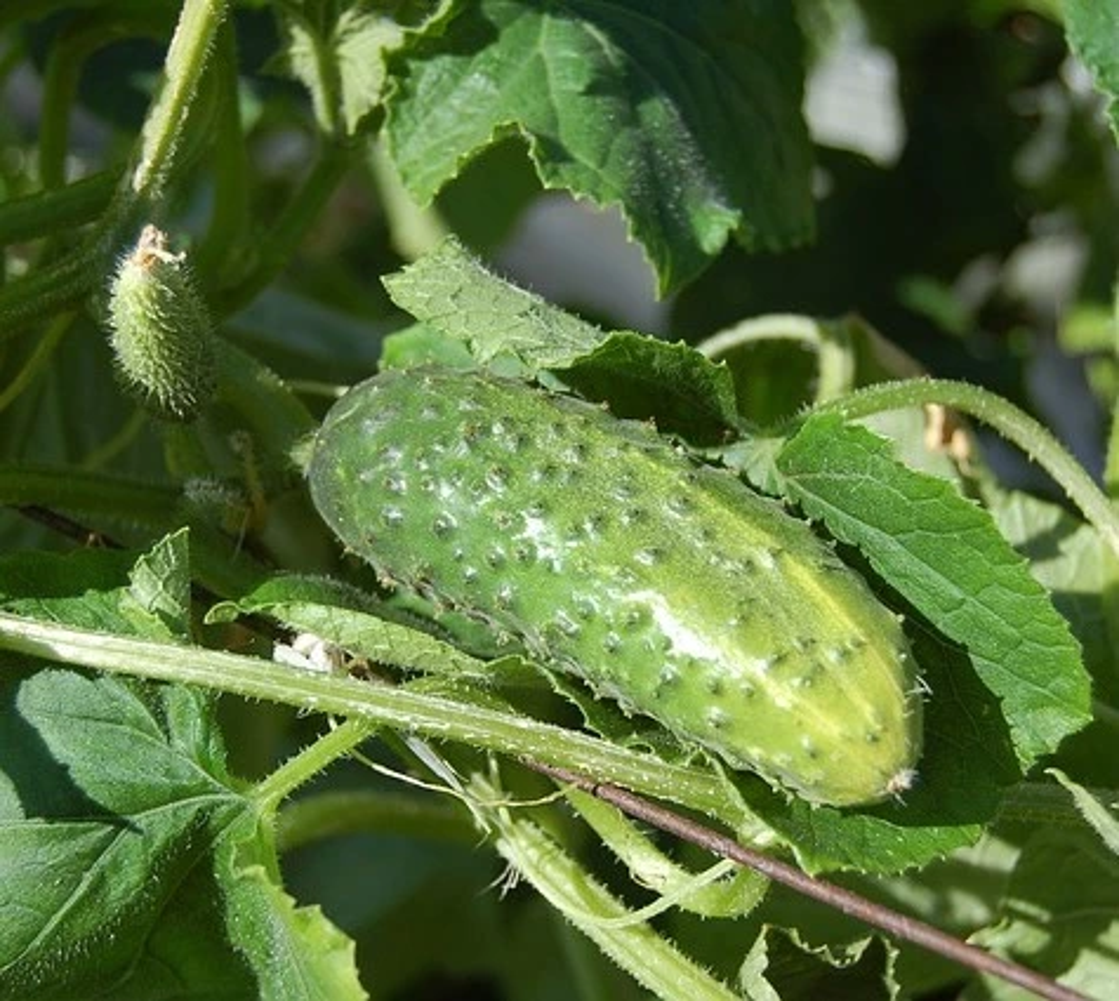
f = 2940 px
**Question:** How wide must the gripper open to fit around the hairy stem @ (x=312, y=761), in cm?
**Answer:** 0.5

**Question:** Quick check: width of the cucumber @ (x=625, y=573), in cm?
**Answer:** 4.0

**Question:** Let me know the depth of the brown twig. Answer in cm.
**Answer:** 47.3

**Question:** Work out how far the cucumber @ (x=625, y=573) is from the camera's viewpoint. Answer in cm.
**Answer:** 47.6

